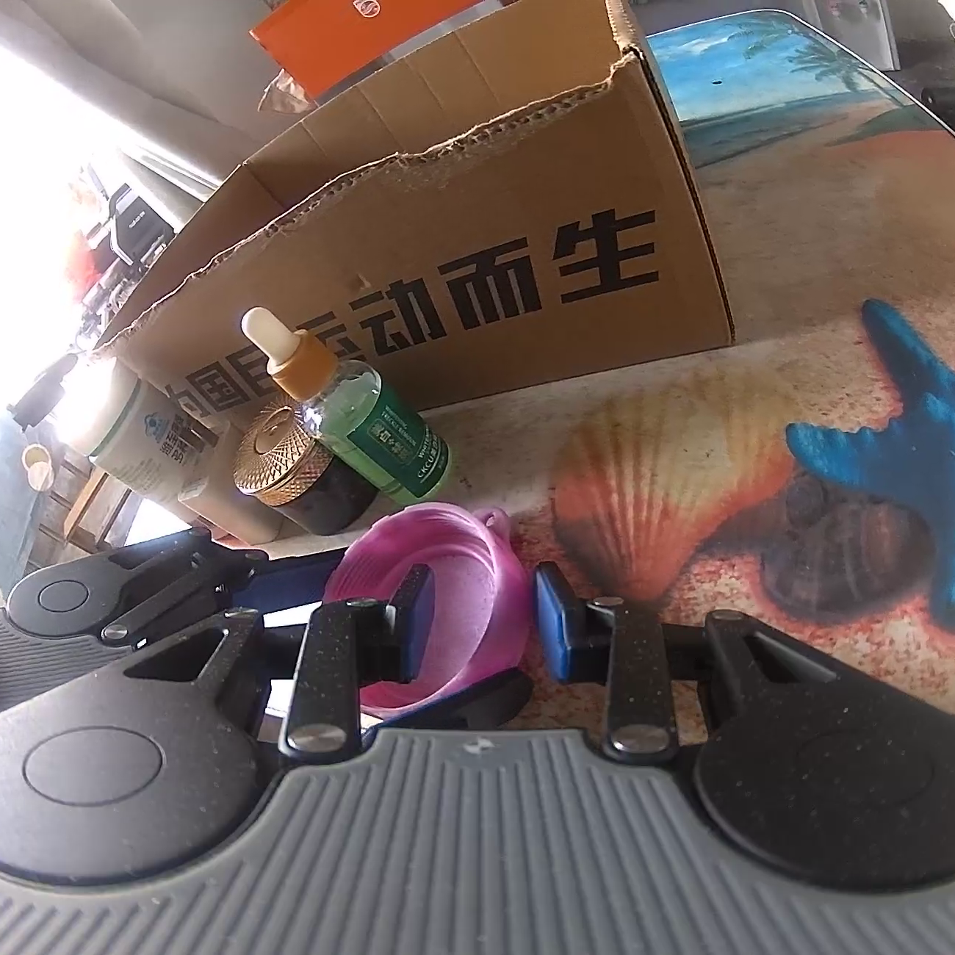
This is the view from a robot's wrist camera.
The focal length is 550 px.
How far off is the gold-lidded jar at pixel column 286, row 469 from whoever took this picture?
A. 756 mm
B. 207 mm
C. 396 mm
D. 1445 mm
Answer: B.
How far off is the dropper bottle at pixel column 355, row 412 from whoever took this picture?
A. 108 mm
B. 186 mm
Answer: B.
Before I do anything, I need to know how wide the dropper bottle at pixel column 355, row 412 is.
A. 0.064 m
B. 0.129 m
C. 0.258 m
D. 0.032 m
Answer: D.
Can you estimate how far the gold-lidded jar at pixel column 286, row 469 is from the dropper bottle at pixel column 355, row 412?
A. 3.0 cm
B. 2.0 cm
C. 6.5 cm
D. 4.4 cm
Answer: D.
